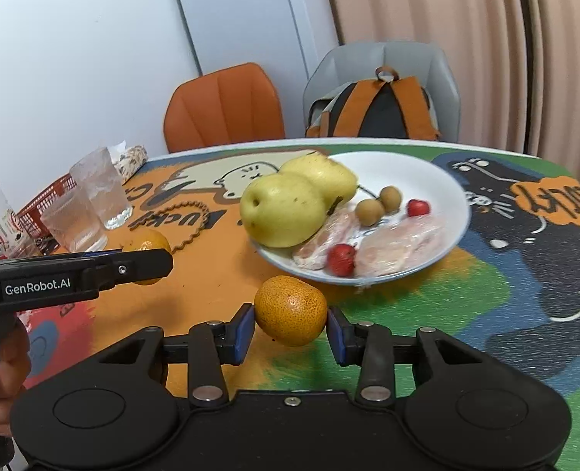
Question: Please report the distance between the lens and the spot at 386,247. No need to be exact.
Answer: approx. 0.20m

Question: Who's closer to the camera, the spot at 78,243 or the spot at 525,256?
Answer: the spot at 525,256

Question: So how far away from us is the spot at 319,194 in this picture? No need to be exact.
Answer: approx. 0.23m

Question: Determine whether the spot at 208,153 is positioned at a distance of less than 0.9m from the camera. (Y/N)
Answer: Y

